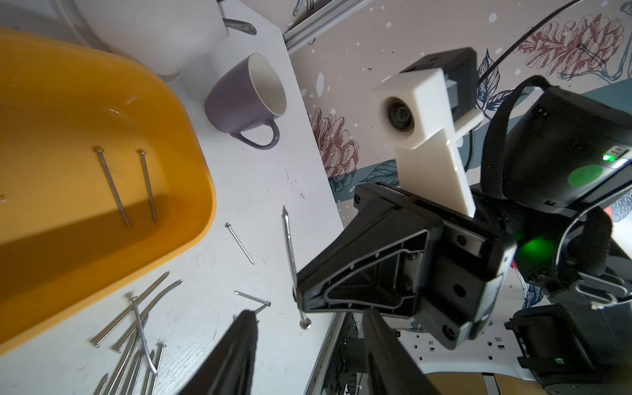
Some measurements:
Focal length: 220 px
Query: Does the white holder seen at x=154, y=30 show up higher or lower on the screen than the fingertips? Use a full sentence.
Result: The white holder seen at x=154, y=30 is higher in the shot.
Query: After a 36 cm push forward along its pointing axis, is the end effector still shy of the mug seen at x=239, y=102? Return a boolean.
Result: false
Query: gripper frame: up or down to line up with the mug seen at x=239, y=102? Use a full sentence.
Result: In gripper coordinates, the vertical direction toward the mug seen at x=239, y=102 is up.
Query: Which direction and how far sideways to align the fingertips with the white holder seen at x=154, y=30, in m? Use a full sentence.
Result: To line the gripper up with the white holder seen at x=154, y=30, it needs to move 0.143 m left.
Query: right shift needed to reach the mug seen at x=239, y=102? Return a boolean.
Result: false
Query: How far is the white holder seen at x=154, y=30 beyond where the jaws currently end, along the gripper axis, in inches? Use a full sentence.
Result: The remaining forward travel before the fingers are even with the white holder seen at x=154, y=30 is 7.0 in.
